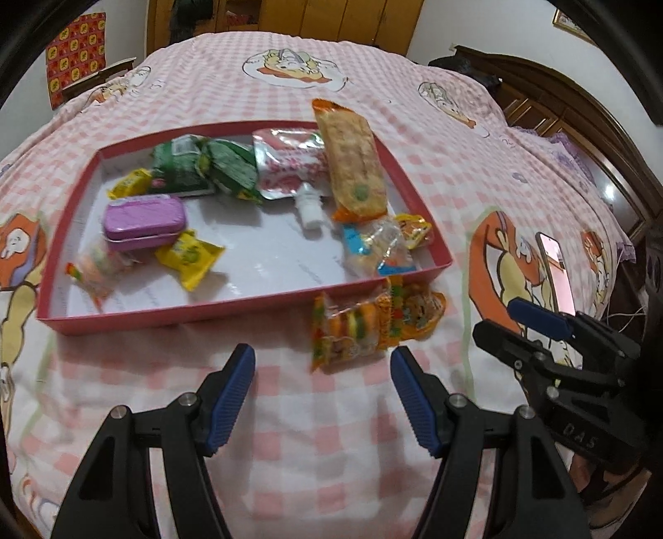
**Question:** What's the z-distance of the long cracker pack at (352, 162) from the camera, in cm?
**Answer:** approximately 17 cm

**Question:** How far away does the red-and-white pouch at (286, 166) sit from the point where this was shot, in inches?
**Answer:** approximately 7 in

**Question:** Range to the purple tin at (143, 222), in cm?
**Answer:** approximately 12 cm

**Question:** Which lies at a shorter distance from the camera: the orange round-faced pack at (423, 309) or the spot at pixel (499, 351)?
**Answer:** the spot at pixel (499, 351)

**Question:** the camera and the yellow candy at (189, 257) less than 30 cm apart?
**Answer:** yes

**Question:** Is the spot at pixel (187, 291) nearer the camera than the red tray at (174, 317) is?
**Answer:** no

